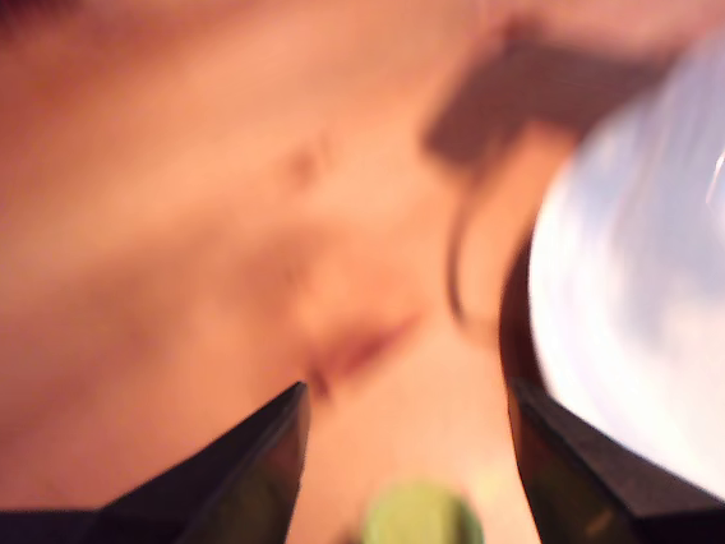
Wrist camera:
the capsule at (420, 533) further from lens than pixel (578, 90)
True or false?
False.
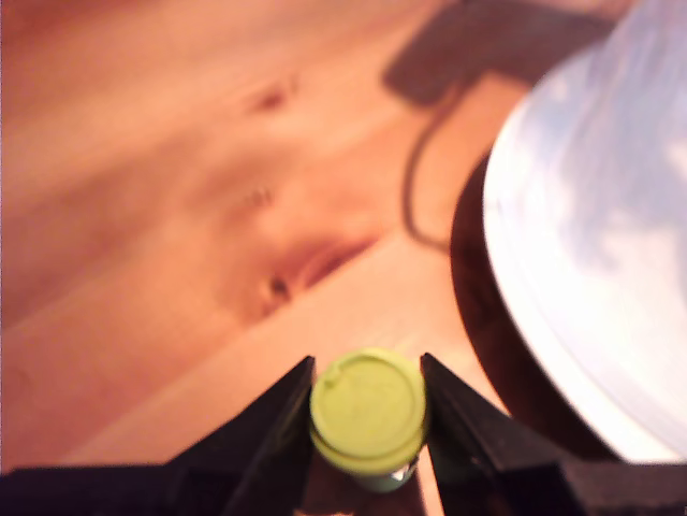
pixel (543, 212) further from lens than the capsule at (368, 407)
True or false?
True.
